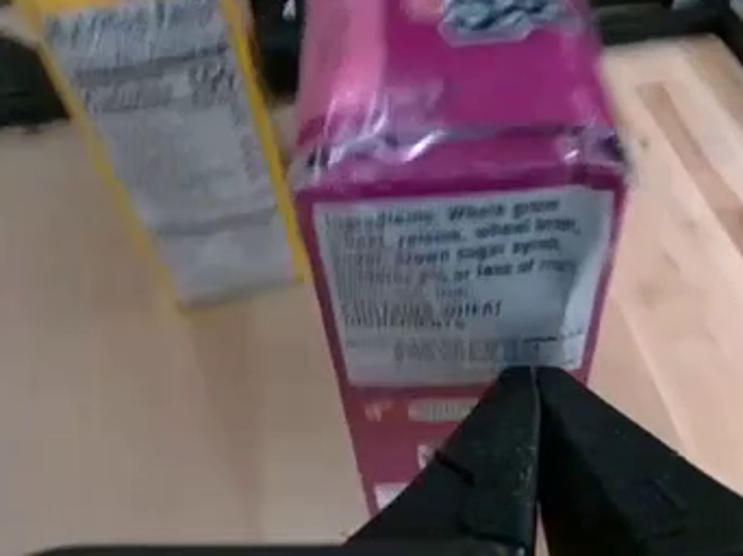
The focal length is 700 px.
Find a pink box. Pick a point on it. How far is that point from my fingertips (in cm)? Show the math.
Where the fingertips would meet: at (534, 394), depth ≈ 10.9 cm
Pink box: at (450, 168), depth ≈ 8.6 cm
Forward = object depth - fingertip depth = 8.6 - 10.9 = -2.3 cm
Right of the fingertips ≈ -1.2 cm
Down from the fingertips ≈ -3.2 cm
Straight-line distance = √(forward² + right² + down²) = √((-2.3)² + (-1.2)² + (-3.2)²) = 4.1 cm
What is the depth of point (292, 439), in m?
0.188
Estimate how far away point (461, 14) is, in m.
0.103
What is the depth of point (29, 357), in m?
0.204
